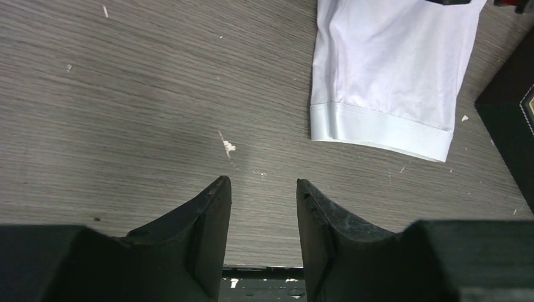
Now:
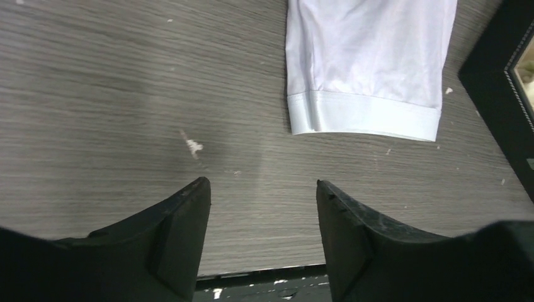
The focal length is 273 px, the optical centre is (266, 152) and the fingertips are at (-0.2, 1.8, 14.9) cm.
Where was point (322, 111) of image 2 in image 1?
[340, 121]
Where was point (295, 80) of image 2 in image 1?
[318, 91]
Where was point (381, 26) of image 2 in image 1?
[402, 51]
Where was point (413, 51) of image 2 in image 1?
[430, 77]
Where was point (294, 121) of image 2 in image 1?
[314, 128]
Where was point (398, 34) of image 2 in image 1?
[417, 60]
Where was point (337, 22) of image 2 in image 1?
[361, 43]
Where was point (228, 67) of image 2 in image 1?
[265, 80]
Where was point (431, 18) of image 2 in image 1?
[449, 48]
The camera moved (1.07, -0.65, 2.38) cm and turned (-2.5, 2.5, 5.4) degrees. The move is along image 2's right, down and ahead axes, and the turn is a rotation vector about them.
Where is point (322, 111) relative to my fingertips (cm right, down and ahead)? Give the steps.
In image 1: (340, 121)
Lens distortion: small
Corrected for the turn = (340, 121) rotated by (2.5, -2.5, -5.4) degrees = (324, 103)
Disparity in y = 103 - 111 = -8 px, too small to triangulate
Depth by eye ≈ 20.6 cm
Right of the camera = (x - centre x) * depth / focal length = (322 - 266) * 20.6 / 273 = 4.2 cm
Down from the camera = (y - centre y) * depth / focal length = (111 - 152) * 20.6 / 273 = -3.1 cm
Offset = (right, down, depth) - fingertips = (4.2, -3.1, 20.6) - (-0.2, 1.8, 14.9) = (4.4, -4.9, 5.7) cm
Is that point where the fingertips would close? no
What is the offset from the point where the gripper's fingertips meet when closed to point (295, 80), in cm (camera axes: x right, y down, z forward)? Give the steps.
In image 1: (318, 91)
Lens distortion: small
Corrected for the turn = (318, 91) rotated by (2.5, -2.5, -5.4) degrees = (300, 75)
Disparity in x = 300 - 295 = 5 px, too small to triangulate
Depth by eye ≈ 20.5 cm
Right of the camera = (x - centre x) * depth / focal length = (295 - 266) * 20.5 / 273 = 2.2 cm
Down from the camera = (y - centre y) * depth / focal length = (80 - 152) * 20.5 / 273 = -5.4 cm
Offset = (right, down, depth) - fingertips = (2.2, -5.4, 20.5) - (-0.2, 1.8, 14.9) = (2.4, -7.2, 5.6) cm
Is that point where the fingertips would close? no
